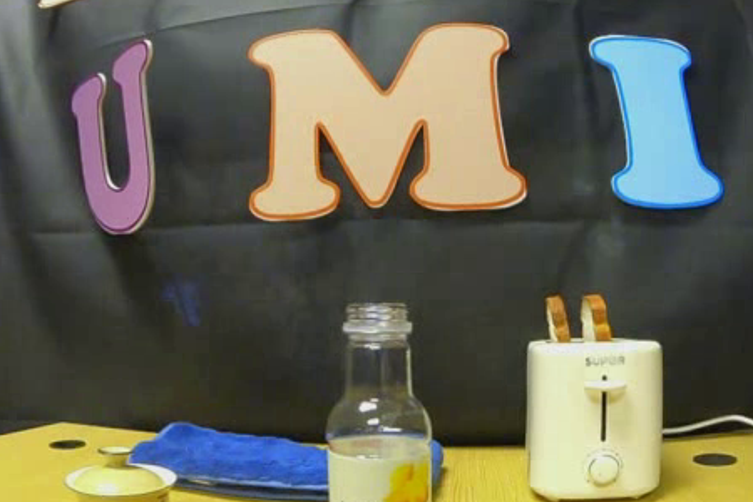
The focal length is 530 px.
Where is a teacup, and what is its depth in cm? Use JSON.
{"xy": [122, 497], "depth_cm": 36.8}
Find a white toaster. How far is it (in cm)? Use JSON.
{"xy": [594, 419], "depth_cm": 48.2}
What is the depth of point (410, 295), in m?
0.735
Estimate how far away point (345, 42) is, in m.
0.733
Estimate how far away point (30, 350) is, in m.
0.717
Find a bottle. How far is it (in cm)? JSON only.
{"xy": [380, 464], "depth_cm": 31.5}
